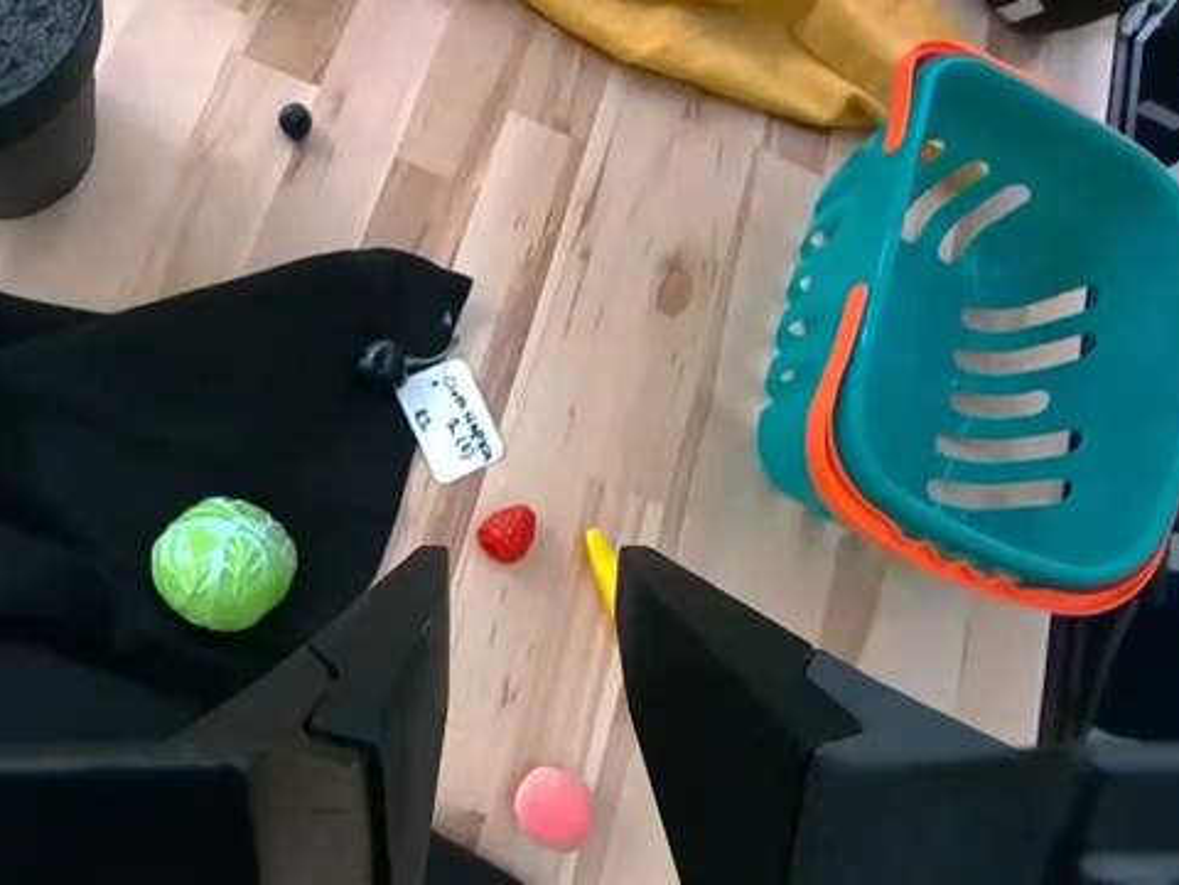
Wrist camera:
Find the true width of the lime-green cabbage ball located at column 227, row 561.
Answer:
Approx. 4.8 cm
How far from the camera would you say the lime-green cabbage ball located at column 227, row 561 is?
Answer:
Approx. 28.6 cm
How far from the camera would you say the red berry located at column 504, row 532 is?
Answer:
Approx. 34.4 cm
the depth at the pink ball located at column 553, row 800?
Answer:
Approx. 32.7 cm
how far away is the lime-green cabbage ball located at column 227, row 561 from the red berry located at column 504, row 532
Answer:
Approx. 11.7 cm
